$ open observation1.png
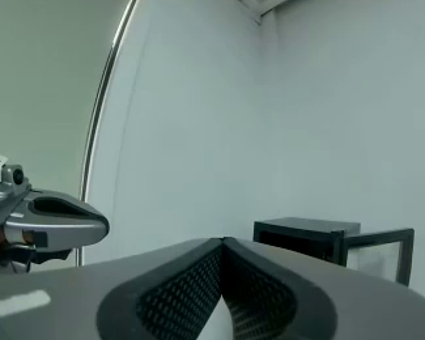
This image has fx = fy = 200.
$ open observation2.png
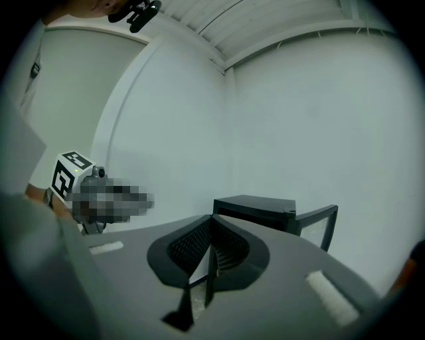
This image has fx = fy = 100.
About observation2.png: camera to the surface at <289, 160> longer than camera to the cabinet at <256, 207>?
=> yes
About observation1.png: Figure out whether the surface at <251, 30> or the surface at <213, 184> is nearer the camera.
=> the surface at <213, 184>
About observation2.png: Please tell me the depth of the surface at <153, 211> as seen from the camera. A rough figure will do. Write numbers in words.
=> fifty-two centimetres
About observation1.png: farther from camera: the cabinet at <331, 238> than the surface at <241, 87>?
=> no
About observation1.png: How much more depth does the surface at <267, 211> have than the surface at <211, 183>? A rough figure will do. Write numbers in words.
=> twenty centimetres
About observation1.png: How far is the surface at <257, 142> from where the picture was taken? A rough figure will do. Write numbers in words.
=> one hundred twenty-five centimetres
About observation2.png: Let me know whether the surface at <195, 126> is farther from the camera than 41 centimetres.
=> yes
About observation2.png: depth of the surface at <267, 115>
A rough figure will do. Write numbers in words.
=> seventy-three centimetres
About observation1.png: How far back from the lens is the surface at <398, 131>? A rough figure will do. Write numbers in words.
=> sixty-nine centimetres
